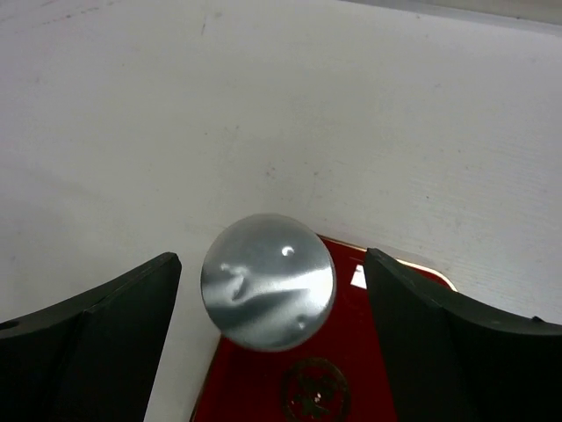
**How much farther away does pixel (471, 40) sit than pixel (479, 312)? [cm]**
25.9 centimetres

**How much farther away does pixel (227, 138) sit than pixel (476, 328)? [cm]**
27.4 centimetres

**How much farther away does pixel (27, 43) sit than pixel (460, 173)? [cm]**
10.4 centimetres

**Give me the range from the camera to pixel (11, 234). [cm]**
33.6 centimetres

**Not the pixel distance, the real one: how far is pixel (27, 43) from pixel (479, 312)? [cm]**
52.8 centimetres

**Checking: how far is pixel (227, 138) from pixel (471, 40)? [cm]**
25.9 centimetres

